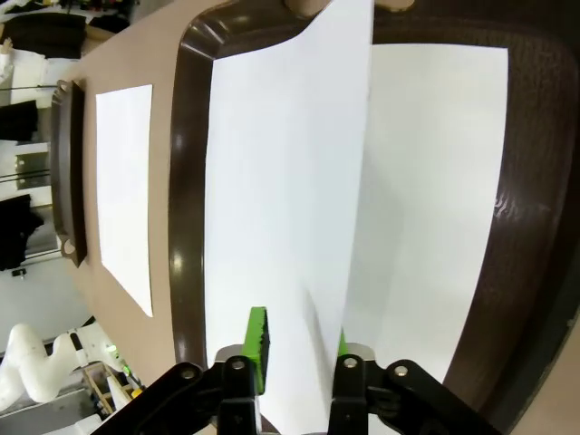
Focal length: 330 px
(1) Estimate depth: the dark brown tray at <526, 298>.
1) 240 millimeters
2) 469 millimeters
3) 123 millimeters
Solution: 3) 123 millimeters
